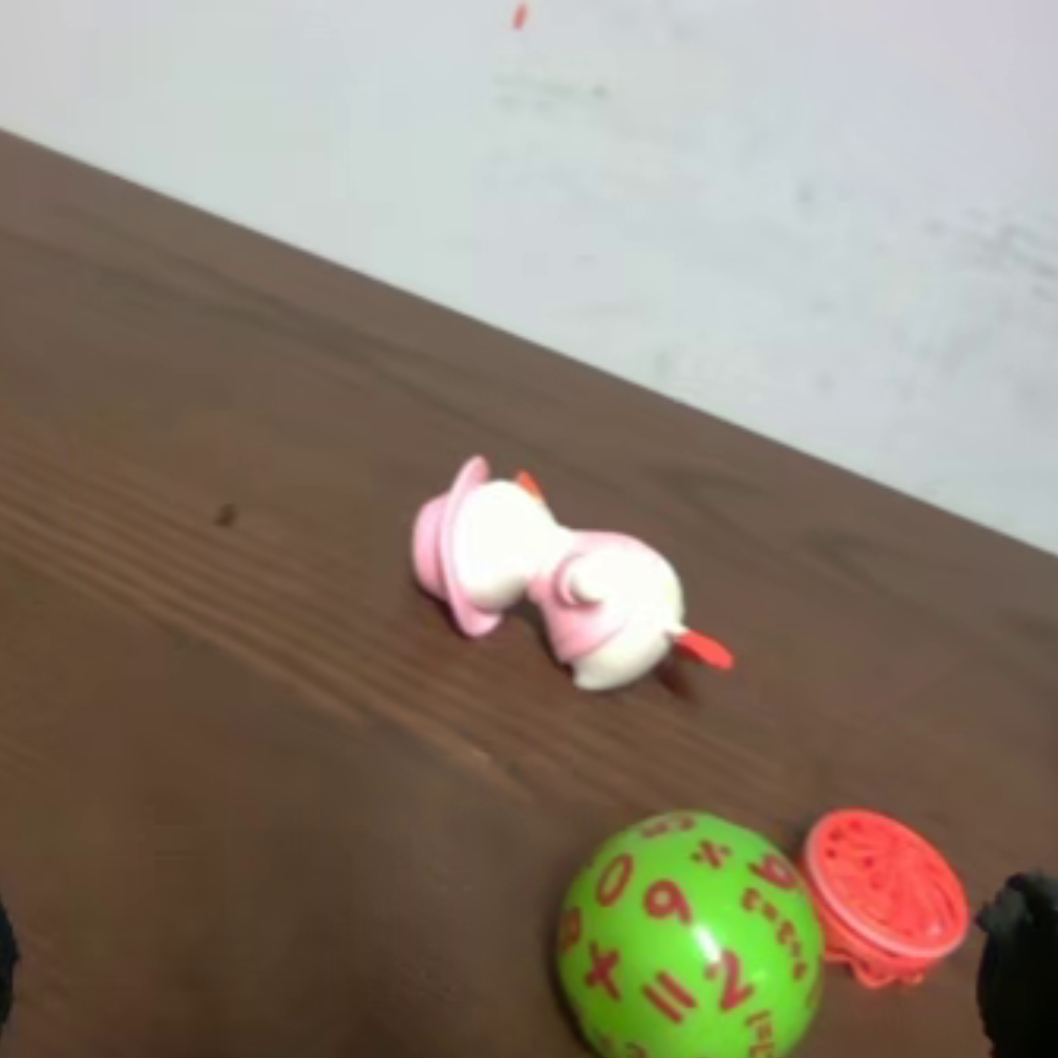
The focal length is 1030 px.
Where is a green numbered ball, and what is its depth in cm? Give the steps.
Position in the image: (684, 924)
Endpoints: (564, 990), (810, 914)
Apparent size = sqrt((810 - 564)**2 + (990 - 914)**2) = 257 px
Real size ~ 6.2 cm
Distance = focal length * real size / apparent size = 1030 * 6.2 / 257 = 24.8 cm
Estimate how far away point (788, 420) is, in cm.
60.3
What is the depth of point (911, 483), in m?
0.599
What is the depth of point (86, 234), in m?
0.573
